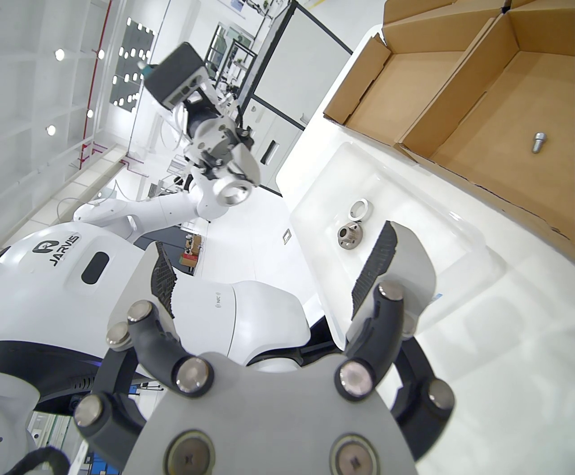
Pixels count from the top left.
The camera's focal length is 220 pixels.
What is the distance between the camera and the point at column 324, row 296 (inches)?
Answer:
about 12.6 in
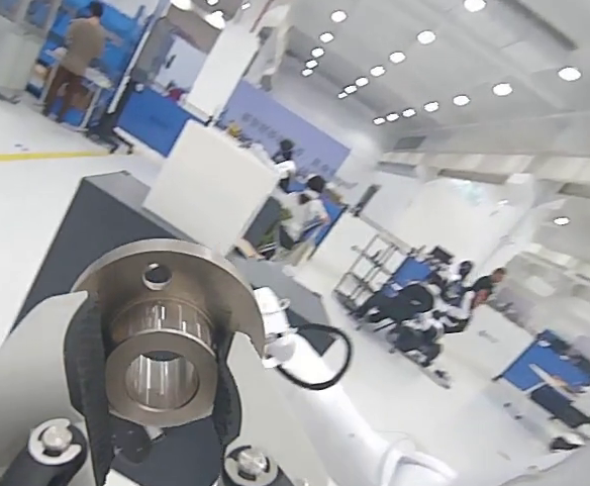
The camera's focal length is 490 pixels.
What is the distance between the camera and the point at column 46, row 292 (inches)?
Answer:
about 47.1 in
